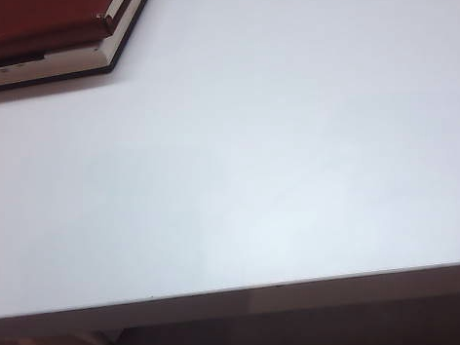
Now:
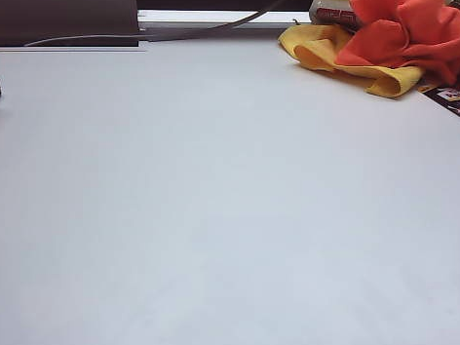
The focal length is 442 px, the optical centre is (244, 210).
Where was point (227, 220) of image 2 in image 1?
[430, 70]
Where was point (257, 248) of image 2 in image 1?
out of view
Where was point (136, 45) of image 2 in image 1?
out of view
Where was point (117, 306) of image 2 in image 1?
[316, 174]
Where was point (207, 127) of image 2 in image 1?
out of view
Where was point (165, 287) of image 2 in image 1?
[366, 152]
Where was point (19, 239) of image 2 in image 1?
[204, 117]
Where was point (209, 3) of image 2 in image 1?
out of view
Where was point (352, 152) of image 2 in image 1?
out of view
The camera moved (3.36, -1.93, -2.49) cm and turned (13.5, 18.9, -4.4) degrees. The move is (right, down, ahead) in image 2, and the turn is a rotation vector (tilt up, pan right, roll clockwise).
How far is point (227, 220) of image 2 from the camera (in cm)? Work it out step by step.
In image 1: (430, 70)
Lens distortion: small
Corrected for the turn = (430, 70) rotated by (-13.5, -18.9, 4.4) degrees = (275, 193)
Disparity in x = 275 - 227 = 48 px
Pixels from centre = 275 - 244 = 31 px
Depth = (focal length * move right - pixels from centre * move ahead) / disparity = (442 * 3.36 - 31 * (-2.49)) / 48 = (1485.12 - (-77.19)) / 48 = 1562.31 / 48 = 32.5 cm
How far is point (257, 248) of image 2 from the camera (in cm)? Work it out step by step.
In image 1: out of view, so can't triangulate
Estimated depth ≈ 31.3 cm
